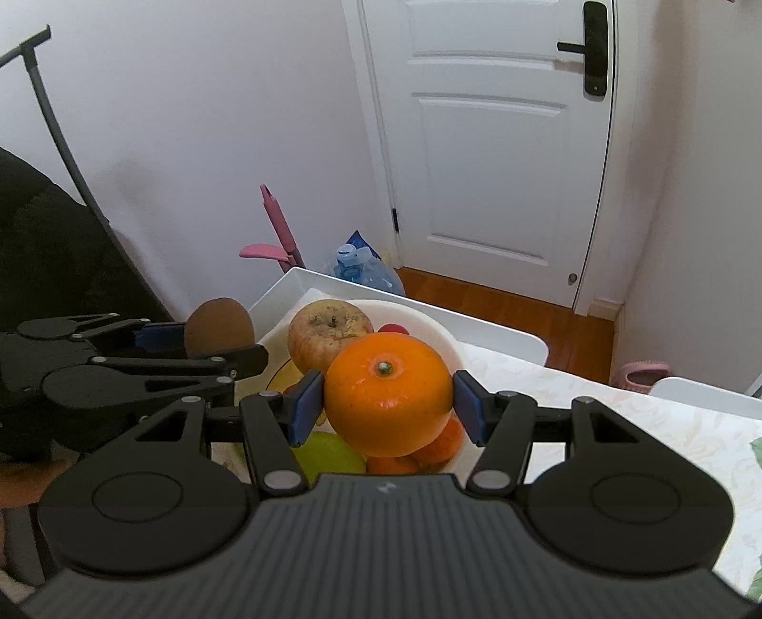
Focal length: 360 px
nearer the camera, the big orange or the brown fruit at (324, 327) = The big orange.
gripper opening for the big orange = 48 mm.
